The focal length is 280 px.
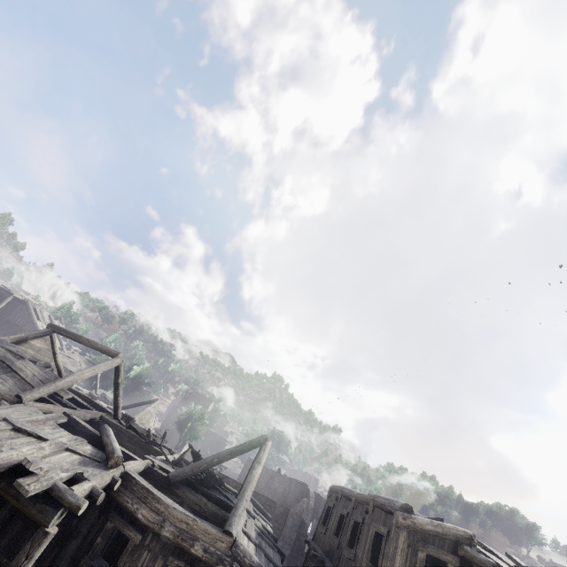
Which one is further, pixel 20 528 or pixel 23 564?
pixel 20 528

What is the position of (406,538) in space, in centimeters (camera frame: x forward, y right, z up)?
(892, 386, -802)

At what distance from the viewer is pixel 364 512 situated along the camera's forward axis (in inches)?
449

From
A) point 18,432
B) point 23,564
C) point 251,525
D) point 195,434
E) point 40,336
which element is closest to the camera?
point 23,564

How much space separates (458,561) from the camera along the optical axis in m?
8.76

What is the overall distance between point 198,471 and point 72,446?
16.9 ft

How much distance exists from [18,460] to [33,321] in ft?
125

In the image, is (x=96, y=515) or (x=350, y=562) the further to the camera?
(x=350, y=562)

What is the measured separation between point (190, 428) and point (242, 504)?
38.4m

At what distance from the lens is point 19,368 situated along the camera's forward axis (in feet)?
40.1

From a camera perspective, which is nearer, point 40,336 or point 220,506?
point 220,506

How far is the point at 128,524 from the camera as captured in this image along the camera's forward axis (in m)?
9.14

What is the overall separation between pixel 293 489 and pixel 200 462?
39915mm

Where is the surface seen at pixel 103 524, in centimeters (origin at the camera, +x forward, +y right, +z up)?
(913, -581, -778)

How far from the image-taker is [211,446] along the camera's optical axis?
50656 mm

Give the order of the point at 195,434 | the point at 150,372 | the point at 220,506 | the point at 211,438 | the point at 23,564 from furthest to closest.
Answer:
the point at 211,438
the point at 150,372
the point at 195,434
the point at 220,506
the point at 23,564

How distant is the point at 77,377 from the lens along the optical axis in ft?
42.7

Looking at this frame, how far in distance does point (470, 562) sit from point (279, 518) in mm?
22832

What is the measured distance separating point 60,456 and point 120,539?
8760 millimetres

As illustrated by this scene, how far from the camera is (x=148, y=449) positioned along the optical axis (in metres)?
15.6

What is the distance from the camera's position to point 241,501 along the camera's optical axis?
10375mm

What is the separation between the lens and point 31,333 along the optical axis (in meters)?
15.4

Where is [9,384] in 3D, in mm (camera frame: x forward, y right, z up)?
(11312, -10941, -4012)
